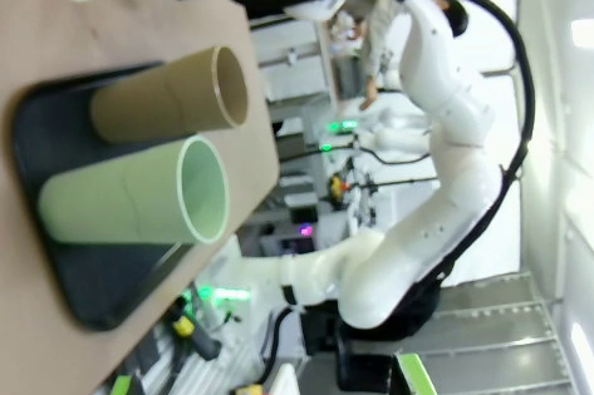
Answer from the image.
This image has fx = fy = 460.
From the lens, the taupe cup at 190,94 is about 16in away.
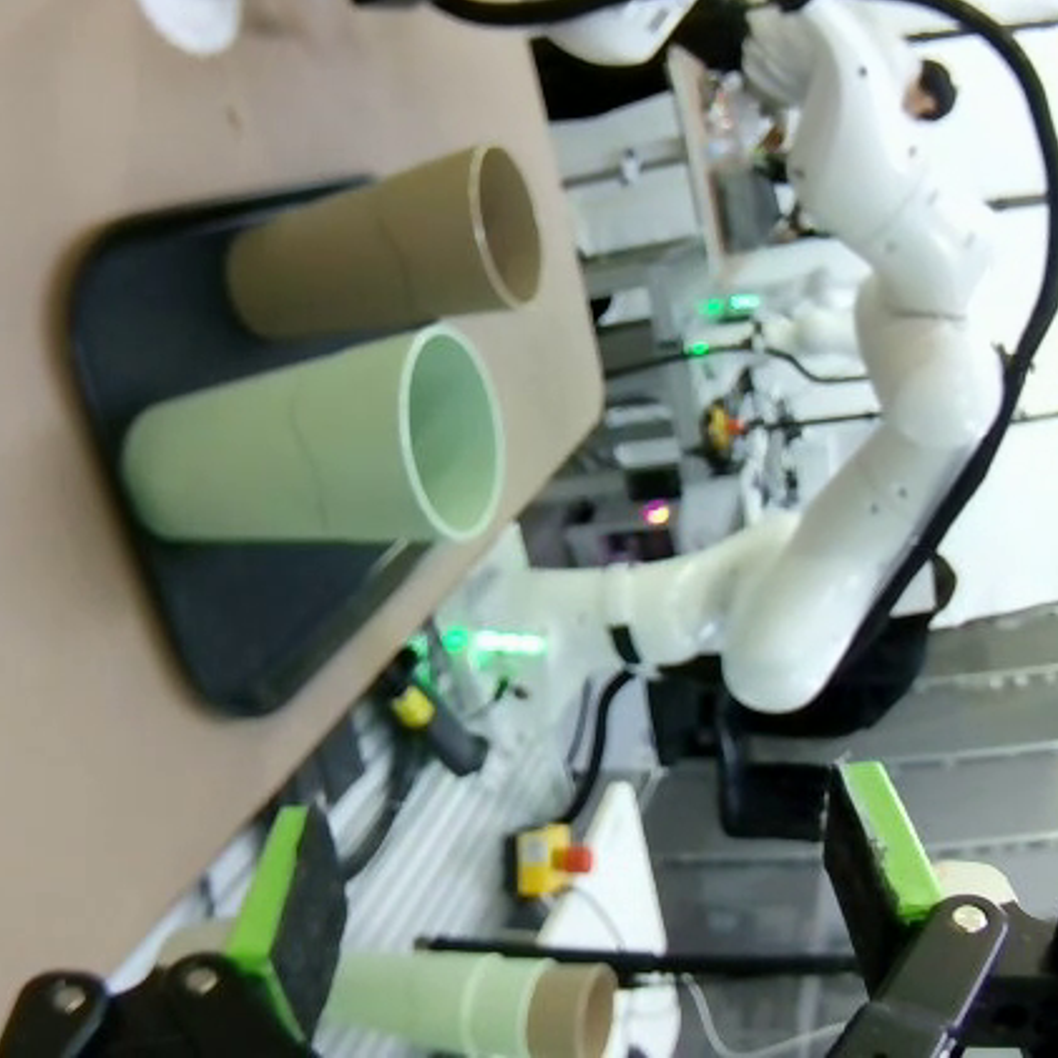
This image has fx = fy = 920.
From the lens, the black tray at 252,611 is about 19in away.
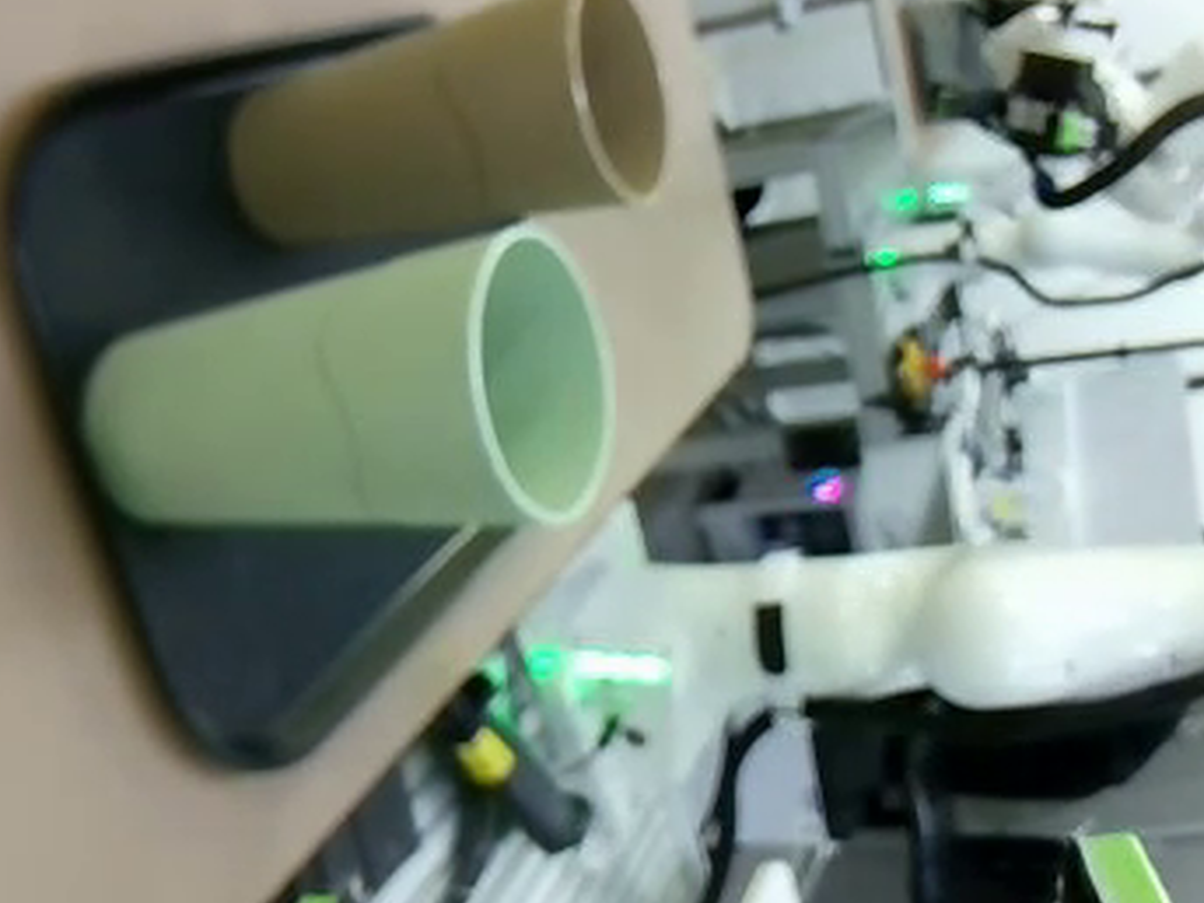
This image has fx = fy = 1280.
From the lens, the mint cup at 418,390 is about 13in away.
